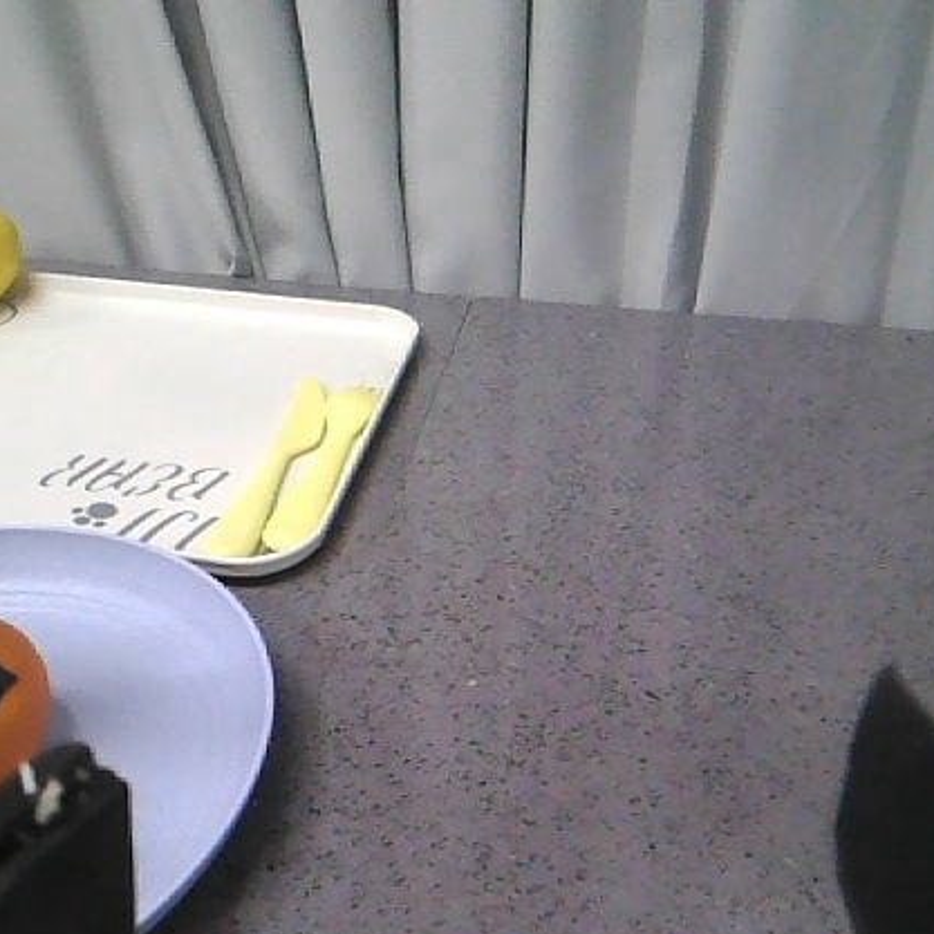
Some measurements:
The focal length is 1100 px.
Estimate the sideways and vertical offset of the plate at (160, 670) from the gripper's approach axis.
Left: 4.5 inches, down: 5.0 inches
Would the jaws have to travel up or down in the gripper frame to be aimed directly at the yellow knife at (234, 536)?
Down
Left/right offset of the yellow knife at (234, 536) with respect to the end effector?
Left: 4.0 inches
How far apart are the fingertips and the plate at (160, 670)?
Approx. 12.4 inches
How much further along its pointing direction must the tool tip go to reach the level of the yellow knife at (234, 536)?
Approx. 13.6 inches
